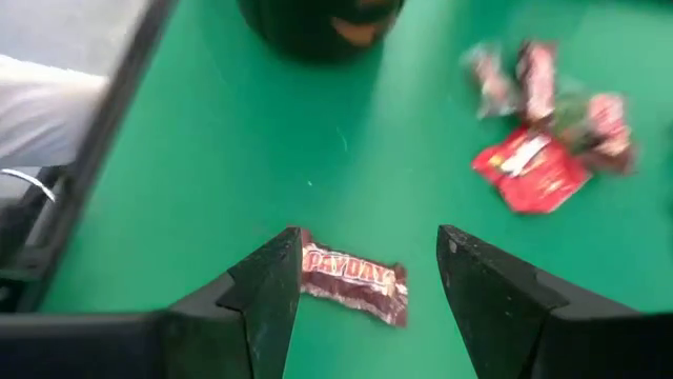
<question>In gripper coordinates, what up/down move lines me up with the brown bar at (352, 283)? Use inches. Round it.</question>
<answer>You'd move 4 inches down.</answer>
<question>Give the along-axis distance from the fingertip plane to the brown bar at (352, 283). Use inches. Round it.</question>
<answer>Around 4 inches to go.</answer>
